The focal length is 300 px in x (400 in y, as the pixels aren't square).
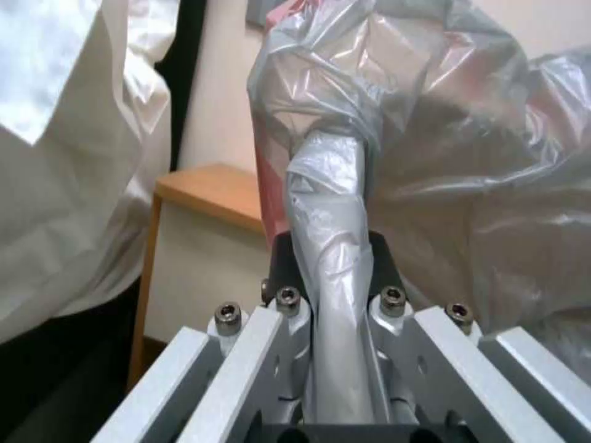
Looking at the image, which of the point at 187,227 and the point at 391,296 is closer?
the point at 391,296

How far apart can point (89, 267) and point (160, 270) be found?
79 mm

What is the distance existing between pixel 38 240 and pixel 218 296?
0.201m

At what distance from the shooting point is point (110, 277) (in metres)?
0.407

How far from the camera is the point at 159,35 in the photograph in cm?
49.5

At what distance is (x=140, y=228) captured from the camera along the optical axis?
468mm

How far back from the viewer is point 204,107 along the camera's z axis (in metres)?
0.663

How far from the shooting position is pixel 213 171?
0.547 m

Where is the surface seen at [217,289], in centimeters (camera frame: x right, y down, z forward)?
(-10.0, 6.4, 38.0)

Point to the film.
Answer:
(330,203)

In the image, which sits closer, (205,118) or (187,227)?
(187,227)

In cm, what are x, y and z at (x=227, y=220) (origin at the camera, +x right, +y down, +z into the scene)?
(-8.3, -0.1, 36.3)

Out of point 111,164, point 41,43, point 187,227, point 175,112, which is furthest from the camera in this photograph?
point 175,112

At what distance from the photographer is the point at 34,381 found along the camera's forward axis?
0.344m

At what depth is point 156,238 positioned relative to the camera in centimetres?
37.2

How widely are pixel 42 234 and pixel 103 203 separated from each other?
1.64 inches

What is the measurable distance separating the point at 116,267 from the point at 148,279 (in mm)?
78

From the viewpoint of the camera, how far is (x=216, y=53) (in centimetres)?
64.6
